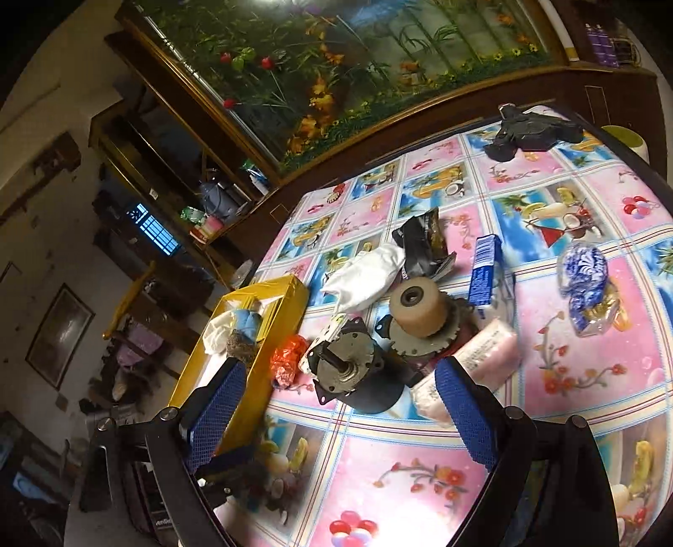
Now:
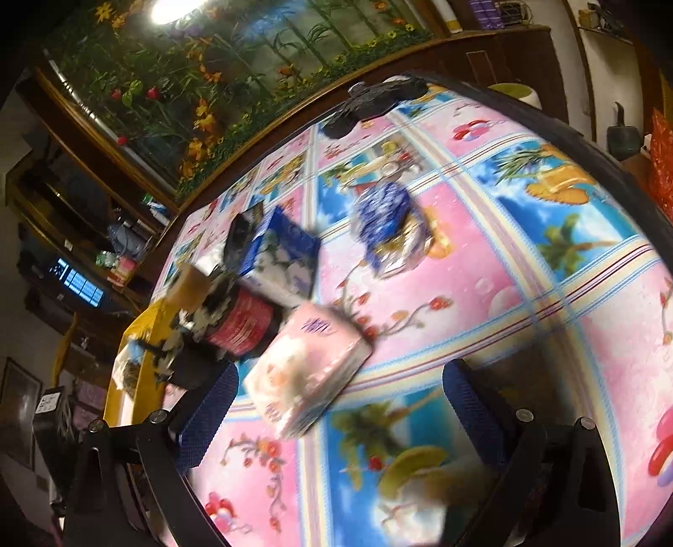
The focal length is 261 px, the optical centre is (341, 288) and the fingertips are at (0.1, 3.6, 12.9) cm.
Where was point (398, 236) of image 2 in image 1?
[600, 304]
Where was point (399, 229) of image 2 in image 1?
[602, 298]
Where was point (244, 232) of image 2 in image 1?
[424, 240]
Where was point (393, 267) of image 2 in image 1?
[592, 330]
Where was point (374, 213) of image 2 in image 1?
[588, 278]
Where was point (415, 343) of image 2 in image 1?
[599, 398]
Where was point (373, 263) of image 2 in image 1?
[579, 322]
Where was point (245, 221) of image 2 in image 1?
[421, 227]
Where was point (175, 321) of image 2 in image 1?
[356, 328]
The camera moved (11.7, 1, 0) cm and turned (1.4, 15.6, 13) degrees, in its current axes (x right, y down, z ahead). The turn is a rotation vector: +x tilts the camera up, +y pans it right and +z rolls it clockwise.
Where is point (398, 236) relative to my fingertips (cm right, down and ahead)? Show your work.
In image 1: (600, 304)
Lens distortion: too large to triangulate
Depth ≈ 16.7 cm
Right of the camera ≈ 3.8 cm
Down from the camera ≈ -3.5 cm
From the fingertips = (right, down, depth) - fingertips = (3.8, -3.5, 16.7) - (0.1, 3.6, 12.9) = (3.7, -7.1, 3.8) cm
Between the fingers? no
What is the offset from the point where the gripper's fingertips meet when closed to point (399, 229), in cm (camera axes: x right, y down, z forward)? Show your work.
In image 1: (602, 298)
Lens distortion: too large to triangulate
Depth ≈ 16.8 cm
Right of the camera ≈ 3.9 cm
Down from the camera ≈ -3.9 cm
From the fingertips = (right, down, depth) - fingertips = (3.9, -3.9, 16.8) - (0.1, 3.6, 12.9) = (3.8, -7.5, 3.9) cm
Between the fingers? no
